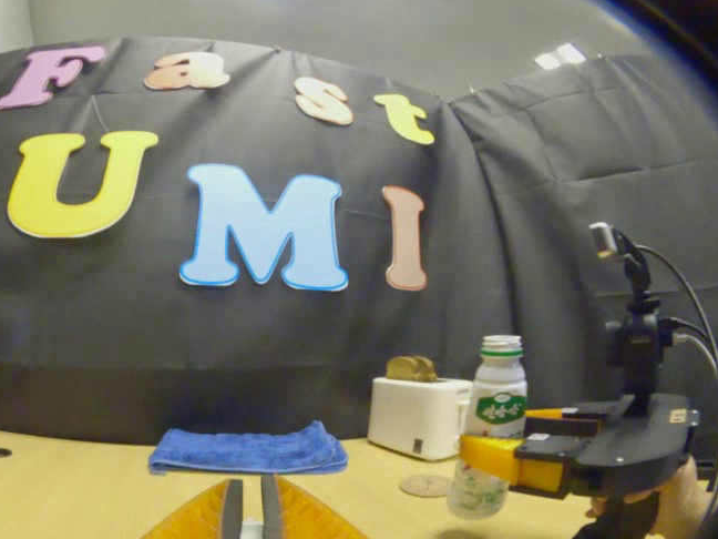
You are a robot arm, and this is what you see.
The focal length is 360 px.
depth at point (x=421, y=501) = 15.6 in
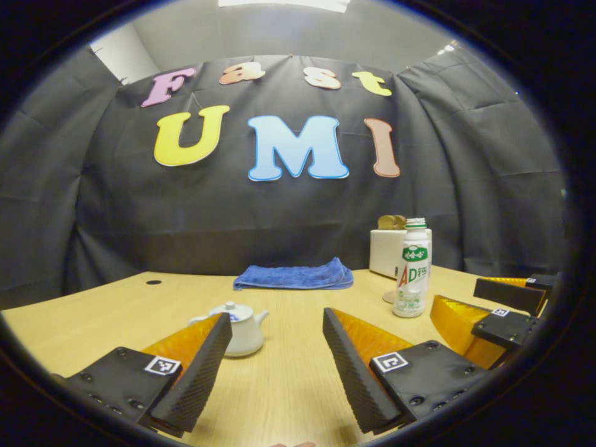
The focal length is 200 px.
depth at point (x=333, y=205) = 27.4 in
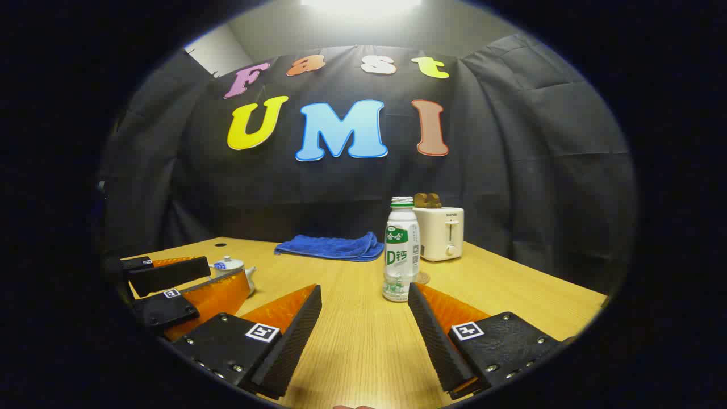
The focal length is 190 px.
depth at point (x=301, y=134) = 23.8 in
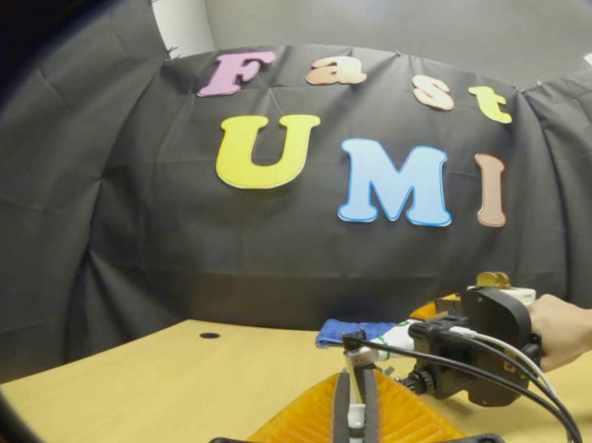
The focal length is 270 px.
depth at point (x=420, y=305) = 27.6 in
